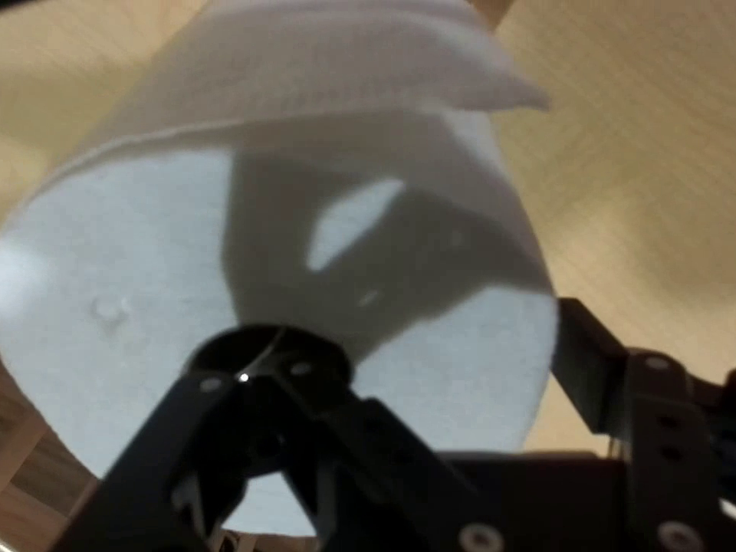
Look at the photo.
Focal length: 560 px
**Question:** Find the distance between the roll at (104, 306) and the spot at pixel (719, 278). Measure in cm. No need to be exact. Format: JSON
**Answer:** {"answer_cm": 45}

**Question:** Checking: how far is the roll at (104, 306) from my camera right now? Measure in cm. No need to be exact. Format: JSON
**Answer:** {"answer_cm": 13}

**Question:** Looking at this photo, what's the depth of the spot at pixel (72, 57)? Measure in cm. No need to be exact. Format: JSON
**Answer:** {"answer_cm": 40}

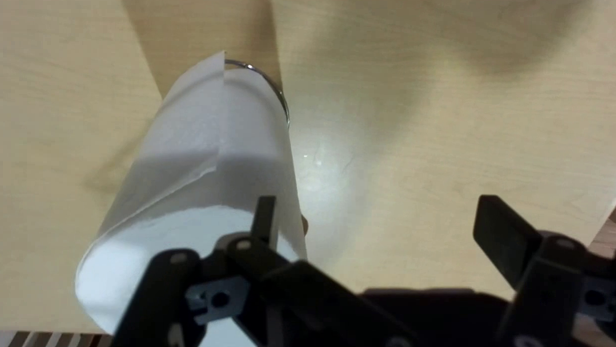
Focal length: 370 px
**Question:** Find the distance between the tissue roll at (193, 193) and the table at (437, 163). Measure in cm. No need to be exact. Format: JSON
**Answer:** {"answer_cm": 41}

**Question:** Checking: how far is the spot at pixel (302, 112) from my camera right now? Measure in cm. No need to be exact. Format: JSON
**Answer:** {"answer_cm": 48}

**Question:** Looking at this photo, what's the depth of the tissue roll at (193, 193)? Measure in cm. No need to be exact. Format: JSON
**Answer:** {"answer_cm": 21}

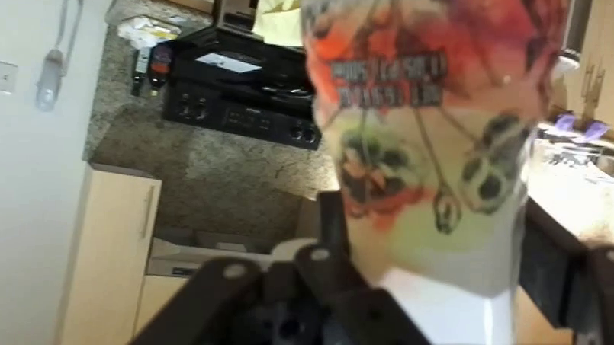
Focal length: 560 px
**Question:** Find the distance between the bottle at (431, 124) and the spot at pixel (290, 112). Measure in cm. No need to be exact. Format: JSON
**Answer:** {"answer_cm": 246}

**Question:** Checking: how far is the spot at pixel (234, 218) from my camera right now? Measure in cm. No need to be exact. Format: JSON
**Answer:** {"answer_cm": 264}

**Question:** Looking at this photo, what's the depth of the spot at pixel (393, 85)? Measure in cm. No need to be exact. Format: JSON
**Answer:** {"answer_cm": 12}

